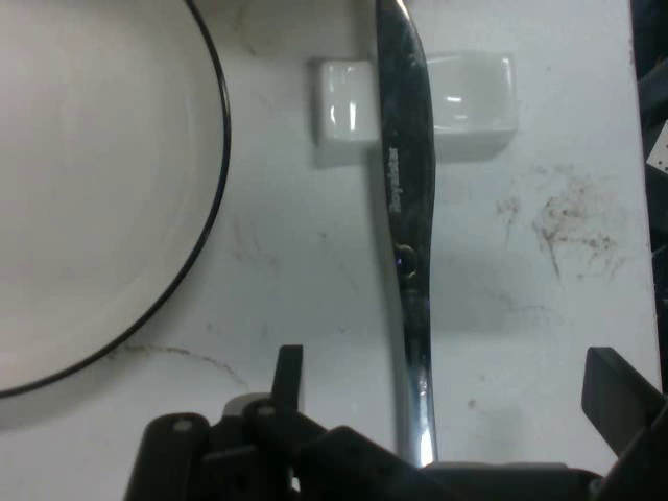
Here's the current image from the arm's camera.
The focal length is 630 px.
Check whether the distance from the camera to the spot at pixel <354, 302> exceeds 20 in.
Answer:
no
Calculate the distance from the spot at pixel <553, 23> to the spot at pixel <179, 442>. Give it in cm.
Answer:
21.3 cm
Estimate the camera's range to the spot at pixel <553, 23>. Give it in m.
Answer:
0.247 m
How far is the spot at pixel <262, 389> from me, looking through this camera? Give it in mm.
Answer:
233 mm
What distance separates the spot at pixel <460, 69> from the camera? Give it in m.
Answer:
0.230 m
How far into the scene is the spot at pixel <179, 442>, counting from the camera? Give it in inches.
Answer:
4.5 in
